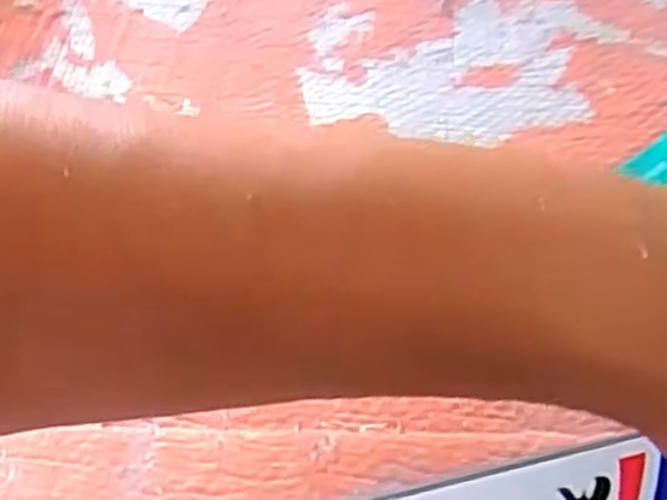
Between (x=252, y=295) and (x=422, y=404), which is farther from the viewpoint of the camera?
(x=422, y=404)

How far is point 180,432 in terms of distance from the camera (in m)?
0.31

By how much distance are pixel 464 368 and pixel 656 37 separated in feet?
1.12

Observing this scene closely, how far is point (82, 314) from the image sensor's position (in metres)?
0.14

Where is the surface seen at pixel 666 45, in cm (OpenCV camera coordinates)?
(16.1, -9.9, 43.3)

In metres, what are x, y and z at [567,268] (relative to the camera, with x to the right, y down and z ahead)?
(0.035, 0.003, 0.136)

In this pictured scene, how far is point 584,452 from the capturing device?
219mm

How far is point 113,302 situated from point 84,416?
38 mm

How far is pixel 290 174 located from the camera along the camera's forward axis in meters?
0.14

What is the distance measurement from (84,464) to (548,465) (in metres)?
0.16

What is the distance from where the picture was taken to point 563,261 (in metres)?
0.14

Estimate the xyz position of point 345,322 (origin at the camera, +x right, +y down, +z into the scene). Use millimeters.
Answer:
(2, 11, 139)

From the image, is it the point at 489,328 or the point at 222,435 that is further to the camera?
the point at 222,435

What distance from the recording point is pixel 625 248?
13.7 cm

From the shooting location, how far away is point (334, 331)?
14.1 cm

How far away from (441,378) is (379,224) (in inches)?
1.29

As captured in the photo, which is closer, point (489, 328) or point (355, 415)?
point (489, 328)

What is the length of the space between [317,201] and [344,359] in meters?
0.03

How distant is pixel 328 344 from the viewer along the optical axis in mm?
144

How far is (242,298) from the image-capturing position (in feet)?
0.46
